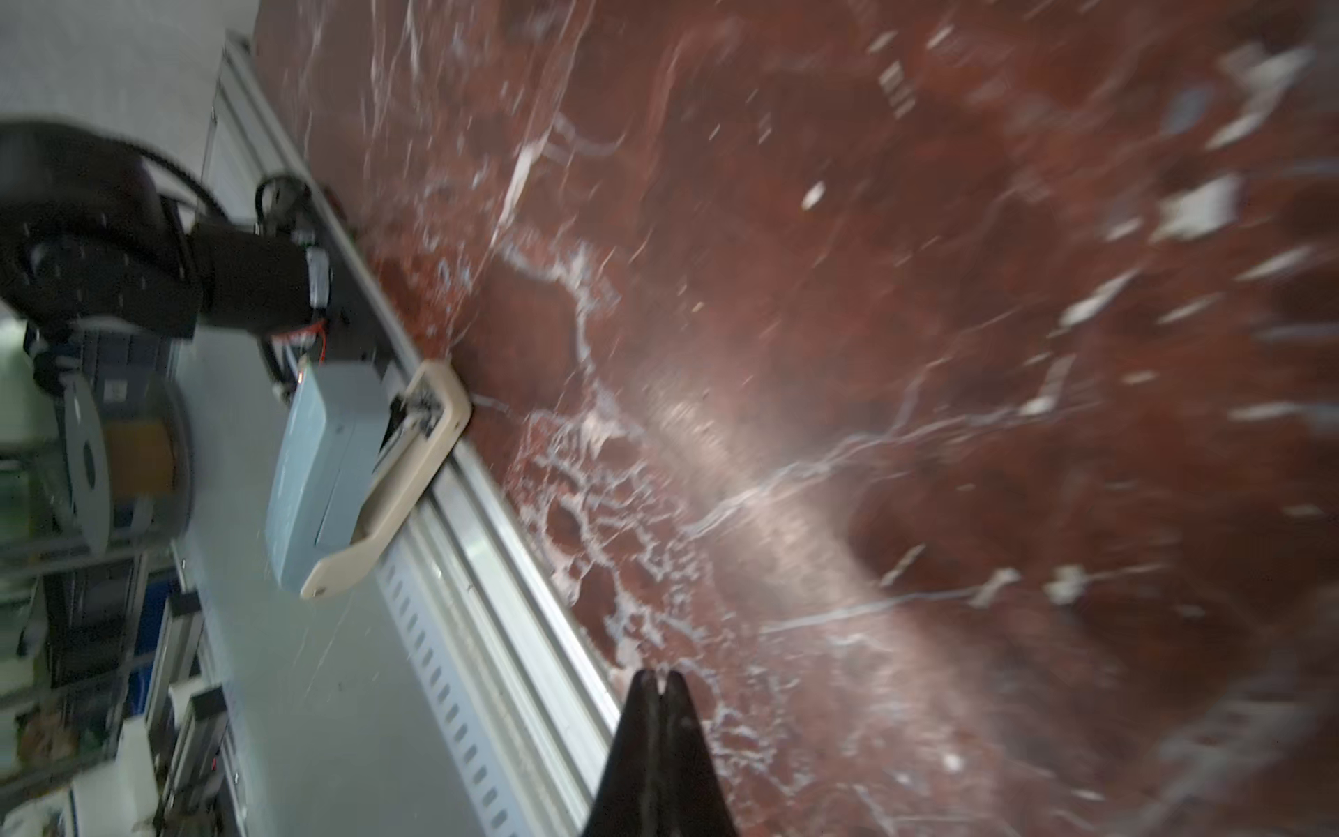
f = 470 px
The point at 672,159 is 0.00 meters above the table.
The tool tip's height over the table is 0.07 meters.
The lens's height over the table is 0.15 meters.
